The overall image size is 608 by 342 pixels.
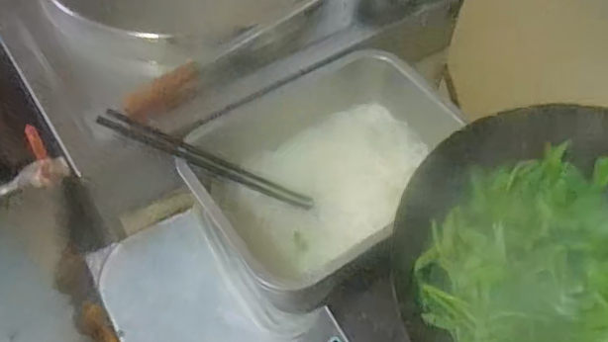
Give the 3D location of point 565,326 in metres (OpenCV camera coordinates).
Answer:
(0.247, 0.147, 0.555)

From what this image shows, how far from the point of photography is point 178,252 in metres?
0.815

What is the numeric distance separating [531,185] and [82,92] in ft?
2.095

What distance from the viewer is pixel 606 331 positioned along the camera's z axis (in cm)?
54.2

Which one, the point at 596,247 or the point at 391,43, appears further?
the point at 391,43

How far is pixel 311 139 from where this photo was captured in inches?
33.36

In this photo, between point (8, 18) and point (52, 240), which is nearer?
point (8, 18)

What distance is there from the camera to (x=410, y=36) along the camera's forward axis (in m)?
1.109

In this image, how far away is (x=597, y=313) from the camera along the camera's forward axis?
1.818 feet

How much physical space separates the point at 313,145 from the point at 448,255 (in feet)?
1.023

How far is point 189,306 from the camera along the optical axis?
0.773 metres

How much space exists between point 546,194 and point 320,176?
30.2 centimetres

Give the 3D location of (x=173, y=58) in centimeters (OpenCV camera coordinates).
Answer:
(-20.6, -17.8, 93.3)

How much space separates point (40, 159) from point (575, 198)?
1085 mm

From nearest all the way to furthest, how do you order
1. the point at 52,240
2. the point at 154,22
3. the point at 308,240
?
1. the point at 308,240
2. the point at 154,22
3. the point at 52,240

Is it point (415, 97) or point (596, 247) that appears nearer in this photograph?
point (596, 247)

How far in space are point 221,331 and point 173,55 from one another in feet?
1.443

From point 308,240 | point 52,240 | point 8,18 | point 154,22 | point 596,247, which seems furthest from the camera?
point 52,240

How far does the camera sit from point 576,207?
625 mm

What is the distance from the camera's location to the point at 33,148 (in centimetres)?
126.9

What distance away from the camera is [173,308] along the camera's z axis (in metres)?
0.768

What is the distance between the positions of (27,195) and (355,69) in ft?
2.946

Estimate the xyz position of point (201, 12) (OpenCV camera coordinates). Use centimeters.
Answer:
(-18.4, -28.6, 106.0)
